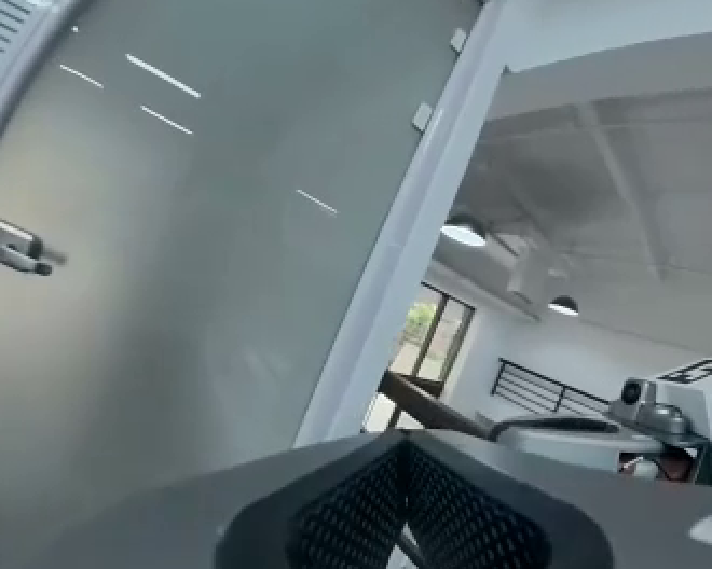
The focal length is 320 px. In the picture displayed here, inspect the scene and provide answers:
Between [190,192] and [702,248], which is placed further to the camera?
[702,248]

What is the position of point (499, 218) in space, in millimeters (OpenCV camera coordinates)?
(2198, -1024, 4648)

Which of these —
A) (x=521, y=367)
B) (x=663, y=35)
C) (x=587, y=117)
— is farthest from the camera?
(x=521, y=367)

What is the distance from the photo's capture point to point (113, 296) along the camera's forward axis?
61.8 centimetres

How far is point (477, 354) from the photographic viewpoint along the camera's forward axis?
6.373 meters

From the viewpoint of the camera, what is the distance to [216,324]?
73.4 cm

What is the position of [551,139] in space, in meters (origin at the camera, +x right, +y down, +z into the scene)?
(2.015, -1.547, 2.857)

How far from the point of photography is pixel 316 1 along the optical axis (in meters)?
0.663

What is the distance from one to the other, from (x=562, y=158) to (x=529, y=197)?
0.992 meters

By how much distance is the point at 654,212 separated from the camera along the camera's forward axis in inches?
115.03

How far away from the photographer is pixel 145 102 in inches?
22.42

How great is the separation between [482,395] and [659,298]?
4024mm

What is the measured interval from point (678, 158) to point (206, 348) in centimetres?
387.8

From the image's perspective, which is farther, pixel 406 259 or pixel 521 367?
pixel 521 367

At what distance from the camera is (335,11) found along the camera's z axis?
692mm

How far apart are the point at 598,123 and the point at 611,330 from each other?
174.25 inches

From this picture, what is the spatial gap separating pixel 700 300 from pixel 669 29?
577.6 centimetres

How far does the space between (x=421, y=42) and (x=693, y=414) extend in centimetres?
106.5

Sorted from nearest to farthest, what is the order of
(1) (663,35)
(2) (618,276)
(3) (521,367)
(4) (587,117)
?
(1) (663,35), (4) (587,117), (2) (618,276), (3) (521,367)

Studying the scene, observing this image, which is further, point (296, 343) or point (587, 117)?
point (587, 117)

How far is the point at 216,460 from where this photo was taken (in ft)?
2.564

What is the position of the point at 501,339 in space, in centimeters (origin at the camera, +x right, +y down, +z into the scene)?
(311.0, 121.5, 652.1)

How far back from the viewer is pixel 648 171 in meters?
2.467
